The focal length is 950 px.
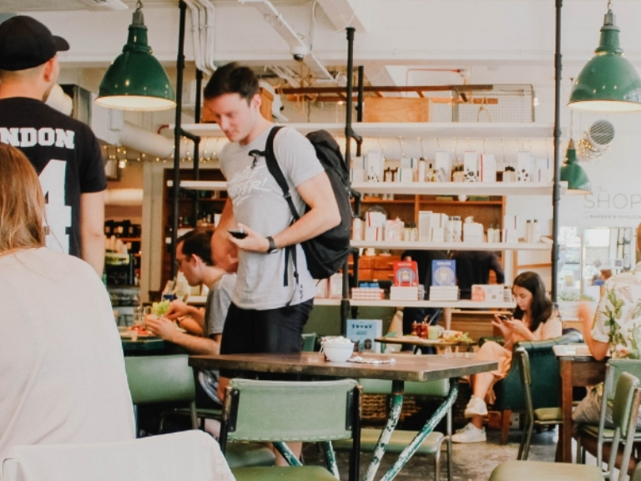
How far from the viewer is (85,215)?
2.73m

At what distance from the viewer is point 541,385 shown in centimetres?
571

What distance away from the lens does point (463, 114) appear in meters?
11.7

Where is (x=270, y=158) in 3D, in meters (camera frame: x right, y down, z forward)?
(-0.18, -0.29, 3.33)

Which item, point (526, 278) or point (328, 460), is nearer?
point (328, 460)

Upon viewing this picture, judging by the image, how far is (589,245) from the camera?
13.7 meters

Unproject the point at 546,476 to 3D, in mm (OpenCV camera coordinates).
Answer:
(735, 767, 3090)

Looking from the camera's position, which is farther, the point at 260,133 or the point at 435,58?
the point at 435,58

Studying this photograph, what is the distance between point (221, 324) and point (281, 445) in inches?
50.4

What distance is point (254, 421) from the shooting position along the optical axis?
2.78 metres

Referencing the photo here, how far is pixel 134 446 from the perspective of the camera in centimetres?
150

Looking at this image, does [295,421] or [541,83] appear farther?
[541,83]

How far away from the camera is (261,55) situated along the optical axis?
26.5 ft

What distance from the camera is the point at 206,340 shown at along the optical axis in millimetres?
4631

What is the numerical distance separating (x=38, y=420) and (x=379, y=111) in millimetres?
6739

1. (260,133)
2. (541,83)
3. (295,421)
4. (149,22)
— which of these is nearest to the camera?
(295,421)

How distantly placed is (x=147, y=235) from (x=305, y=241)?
402 inches

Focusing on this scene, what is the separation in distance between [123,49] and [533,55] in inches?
135

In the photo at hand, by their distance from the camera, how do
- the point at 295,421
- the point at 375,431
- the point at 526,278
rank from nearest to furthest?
the point at 295,421, the point at 375,431, the point at 526,278

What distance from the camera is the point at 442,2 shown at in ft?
26.1

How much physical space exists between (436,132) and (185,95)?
3.48m

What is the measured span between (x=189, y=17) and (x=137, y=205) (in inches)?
252

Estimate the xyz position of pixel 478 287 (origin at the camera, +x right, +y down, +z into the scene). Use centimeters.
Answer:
(129, 38, 771)
